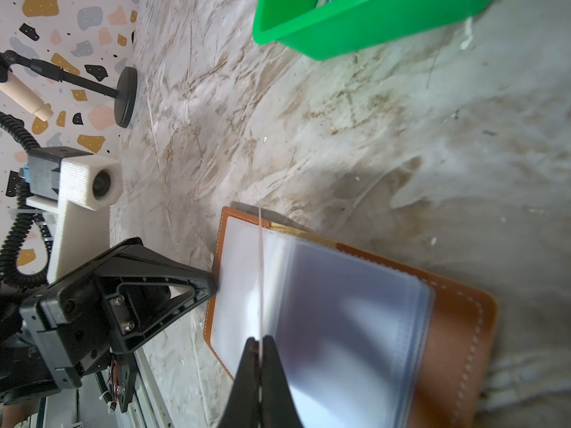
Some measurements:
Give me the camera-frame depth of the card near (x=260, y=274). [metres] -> 0.143m.
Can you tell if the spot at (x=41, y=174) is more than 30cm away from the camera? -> No.
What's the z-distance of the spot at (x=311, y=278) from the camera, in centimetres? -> 12.5cm.
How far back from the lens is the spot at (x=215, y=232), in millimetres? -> 204mm.
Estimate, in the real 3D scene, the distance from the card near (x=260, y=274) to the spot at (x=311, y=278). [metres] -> 0.034m.
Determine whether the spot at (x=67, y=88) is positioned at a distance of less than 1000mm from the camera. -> Yes.
